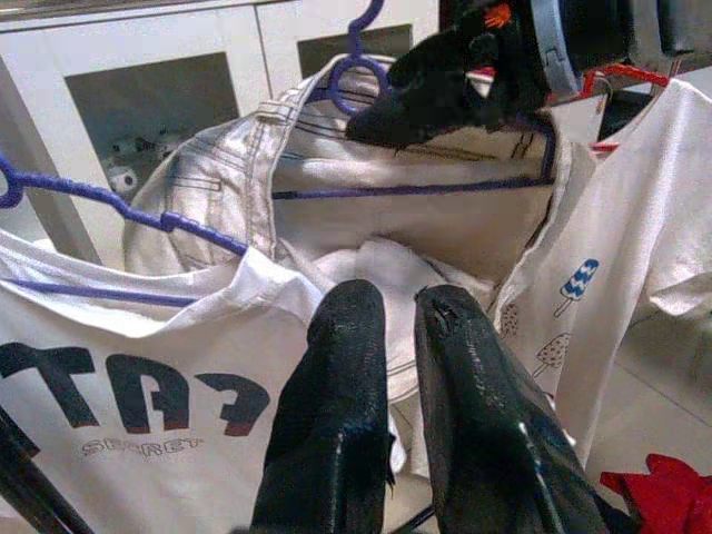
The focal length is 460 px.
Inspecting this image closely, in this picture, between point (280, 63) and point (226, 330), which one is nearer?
point (226, 330)

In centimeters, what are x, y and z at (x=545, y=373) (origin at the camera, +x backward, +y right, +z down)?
(-60.9, 25.6, 13.9)

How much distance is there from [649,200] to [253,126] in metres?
0.421

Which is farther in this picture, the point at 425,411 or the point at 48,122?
the point at 48,122

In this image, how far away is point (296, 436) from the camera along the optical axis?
0.201 feet

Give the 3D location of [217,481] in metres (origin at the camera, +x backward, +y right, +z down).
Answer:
(-0.366, -0.115, 0.172)

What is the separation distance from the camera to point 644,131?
444mm

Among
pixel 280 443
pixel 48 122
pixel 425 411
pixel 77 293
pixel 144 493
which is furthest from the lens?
pixel 48 122

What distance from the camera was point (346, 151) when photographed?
0.331 metres

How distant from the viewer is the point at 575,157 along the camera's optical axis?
11.96 inches

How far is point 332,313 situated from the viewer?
0.266 feet

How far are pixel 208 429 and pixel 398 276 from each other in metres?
0.190

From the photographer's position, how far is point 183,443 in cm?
33.7

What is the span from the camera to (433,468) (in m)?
0.079

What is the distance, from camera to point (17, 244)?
0.829 feet

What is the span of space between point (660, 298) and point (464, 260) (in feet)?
1.009

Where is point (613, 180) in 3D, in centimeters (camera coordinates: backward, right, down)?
(-48.1, 27.7, -9.8)

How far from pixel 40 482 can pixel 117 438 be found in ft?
0.198

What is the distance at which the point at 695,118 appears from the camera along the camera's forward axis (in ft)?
1.407

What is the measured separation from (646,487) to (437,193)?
0.840 metres

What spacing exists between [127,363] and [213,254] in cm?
8.8

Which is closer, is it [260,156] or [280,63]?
[260,156]

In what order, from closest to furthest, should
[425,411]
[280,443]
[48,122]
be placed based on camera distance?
[280,443], [425,411], [48,122]
